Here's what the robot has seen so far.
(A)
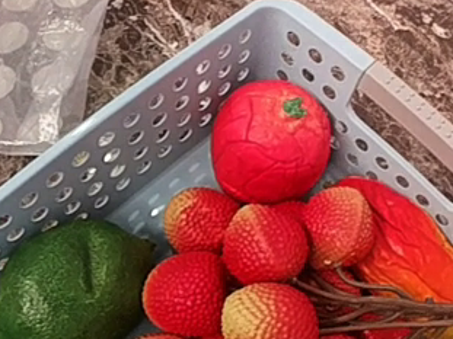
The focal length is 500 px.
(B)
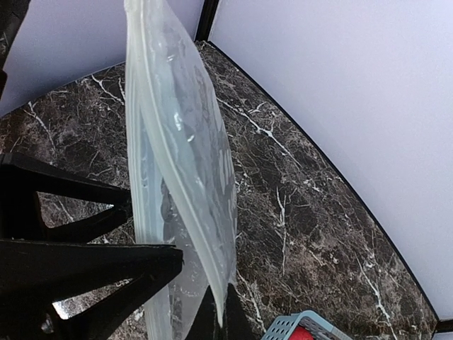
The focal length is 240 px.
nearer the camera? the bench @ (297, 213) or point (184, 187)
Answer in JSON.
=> {"answer": "point (184, 187)"}
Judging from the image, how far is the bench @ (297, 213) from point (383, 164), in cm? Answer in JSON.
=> {"answer_cm": 23}
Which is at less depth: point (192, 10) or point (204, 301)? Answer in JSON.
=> {"answer": "point (204, 301)"}
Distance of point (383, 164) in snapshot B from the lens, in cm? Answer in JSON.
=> {"answer_cm": 46}
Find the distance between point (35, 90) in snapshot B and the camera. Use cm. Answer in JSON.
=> {"answer_cm": 44}
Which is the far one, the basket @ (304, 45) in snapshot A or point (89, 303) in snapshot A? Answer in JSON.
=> {"answer": "basket @ (304, 45) in snapshot A"}
